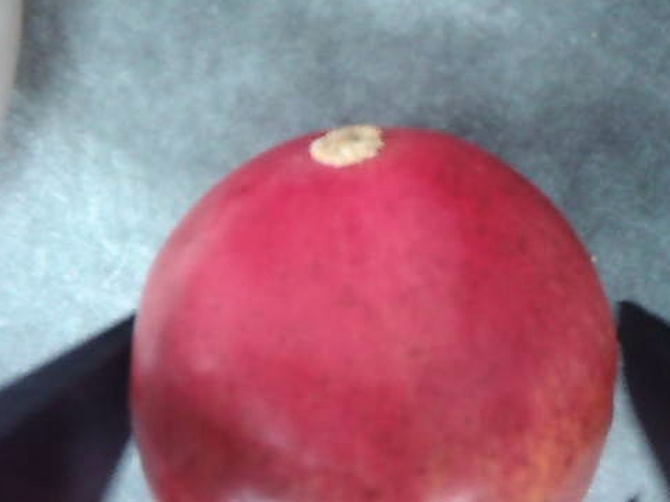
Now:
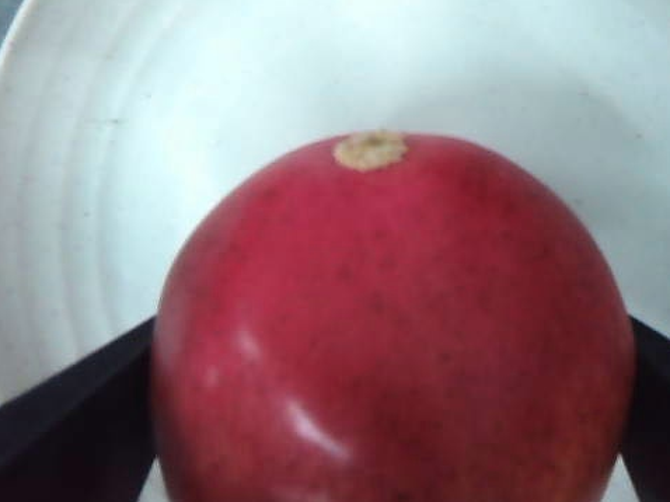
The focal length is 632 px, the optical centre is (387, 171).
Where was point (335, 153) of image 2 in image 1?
moved
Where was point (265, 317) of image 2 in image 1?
moved
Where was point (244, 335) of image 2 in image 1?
moved
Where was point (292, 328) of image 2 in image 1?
moved
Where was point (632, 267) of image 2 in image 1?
out of view
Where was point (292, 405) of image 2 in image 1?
moved
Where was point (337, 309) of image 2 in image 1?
moved
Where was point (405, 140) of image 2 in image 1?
moved
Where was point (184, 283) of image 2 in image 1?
on the gripper
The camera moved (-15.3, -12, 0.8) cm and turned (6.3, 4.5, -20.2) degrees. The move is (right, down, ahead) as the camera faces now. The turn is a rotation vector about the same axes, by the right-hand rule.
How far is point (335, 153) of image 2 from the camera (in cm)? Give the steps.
In image 1: it moved, so can't triangulate
Depth ≈ 9.3 cm
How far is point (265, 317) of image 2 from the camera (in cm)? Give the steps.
In image 1: it moved, so can't triangulate
Depth ≈ 7.6 cm
